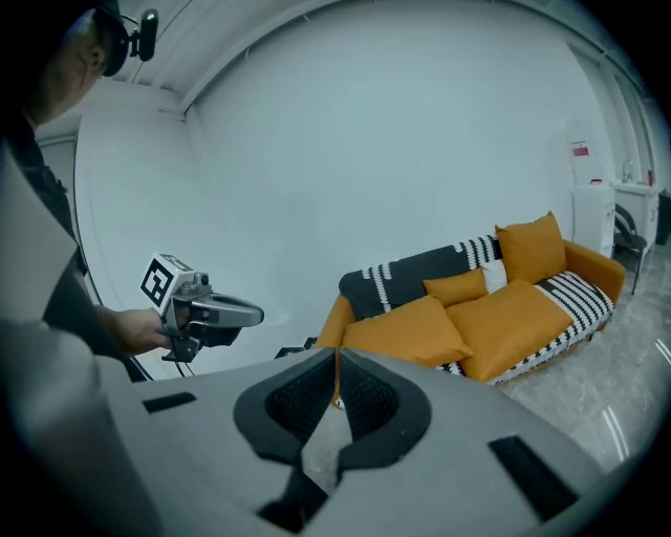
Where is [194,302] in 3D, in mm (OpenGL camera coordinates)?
(-194, -46, -169)

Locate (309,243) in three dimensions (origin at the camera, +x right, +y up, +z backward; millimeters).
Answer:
(-192, 177, -1093)

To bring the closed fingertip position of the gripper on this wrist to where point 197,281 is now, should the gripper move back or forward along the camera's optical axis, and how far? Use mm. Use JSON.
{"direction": "forward", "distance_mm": 94}

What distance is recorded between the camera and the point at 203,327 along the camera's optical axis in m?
0.185

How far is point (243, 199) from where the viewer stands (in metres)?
1.084

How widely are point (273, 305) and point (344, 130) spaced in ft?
4.844

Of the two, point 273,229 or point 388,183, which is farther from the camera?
point 273,229

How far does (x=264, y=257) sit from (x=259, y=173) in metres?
0.650

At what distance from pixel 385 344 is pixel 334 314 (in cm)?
38.7

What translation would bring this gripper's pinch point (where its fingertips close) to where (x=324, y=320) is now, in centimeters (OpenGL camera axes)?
(-10.0, -38.8, -120.5)

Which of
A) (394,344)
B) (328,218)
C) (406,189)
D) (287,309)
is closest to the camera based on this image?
(394,344)

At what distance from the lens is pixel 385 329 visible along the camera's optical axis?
0.667 m

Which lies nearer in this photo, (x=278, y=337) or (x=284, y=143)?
(x=284, y=143)

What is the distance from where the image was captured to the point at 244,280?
4.277 ft

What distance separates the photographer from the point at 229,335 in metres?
0.218

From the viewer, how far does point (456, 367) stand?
18.58 inches

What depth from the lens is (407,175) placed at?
796 mm

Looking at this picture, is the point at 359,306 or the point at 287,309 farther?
the point at 287,309

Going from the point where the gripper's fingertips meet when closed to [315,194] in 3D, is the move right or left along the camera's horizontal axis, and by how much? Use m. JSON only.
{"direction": "left", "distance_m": 0.135}

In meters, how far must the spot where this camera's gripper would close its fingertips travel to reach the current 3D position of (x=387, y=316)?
0.713

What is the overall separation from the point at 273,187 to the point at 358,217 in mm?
641

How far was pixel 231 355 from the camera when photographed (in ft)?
3.342

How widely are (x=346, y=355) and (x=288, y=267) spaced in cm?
117.4

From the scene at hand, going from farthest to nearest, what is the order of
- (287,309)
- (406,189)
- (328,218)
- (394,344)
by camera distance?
(287,309) > (328,218) > (406,189) > (394,344)

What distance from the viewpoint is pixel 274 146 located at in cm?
89.1

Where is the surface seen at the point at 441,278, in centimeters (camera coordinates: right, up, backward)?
(62.9, -5.7, -84.6)

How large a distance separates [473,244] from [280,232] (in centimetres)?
129.5
